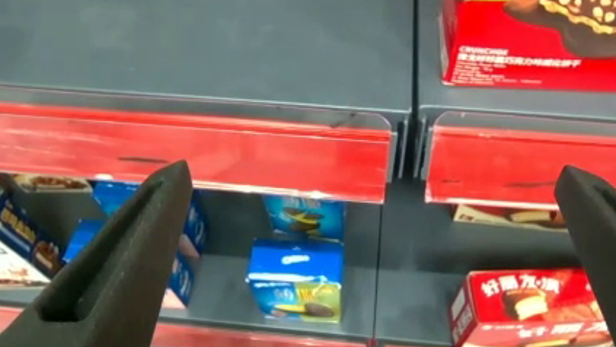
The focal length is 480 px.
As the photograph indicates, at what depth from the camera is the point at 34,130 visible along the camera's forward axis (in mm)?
255

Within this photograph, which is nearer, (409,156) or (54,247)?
(409,156)

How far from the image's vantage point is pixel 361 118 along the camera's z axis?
0.761 ft

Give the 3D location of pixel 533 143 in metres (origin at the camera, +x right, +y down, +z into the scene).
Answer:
(0.106, -0.014, 0.217)

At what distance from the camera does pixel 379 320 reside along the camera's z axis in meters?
0.56

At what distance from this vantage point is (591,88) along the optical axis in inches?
8.58

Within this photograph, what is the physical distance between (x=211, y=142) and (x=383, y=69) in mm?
95

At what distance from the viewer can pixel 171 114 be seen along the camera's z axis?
247 mm

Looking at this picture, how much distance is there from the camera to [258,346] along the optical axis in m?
0.58

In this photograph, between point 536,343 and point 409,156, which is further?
point 536,343

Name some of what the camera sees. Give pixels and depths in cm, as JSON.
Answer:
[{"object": "wafer box", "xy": [578, 5], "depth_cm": 18.4}]

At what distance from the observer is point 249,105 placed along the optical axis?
0.787 ft

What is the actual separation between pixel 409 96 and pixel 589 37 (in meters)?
0.08

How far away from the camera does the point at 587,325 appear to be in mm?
450

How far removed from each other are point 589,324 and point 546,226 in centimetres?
16.6

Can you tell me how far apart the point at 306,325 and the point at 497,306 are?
22.2cm

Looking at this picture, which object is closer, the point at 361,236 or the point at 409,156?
the point at 409,156

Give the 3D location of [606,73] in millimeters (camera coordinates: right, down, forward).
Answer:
(137, -46, 210)
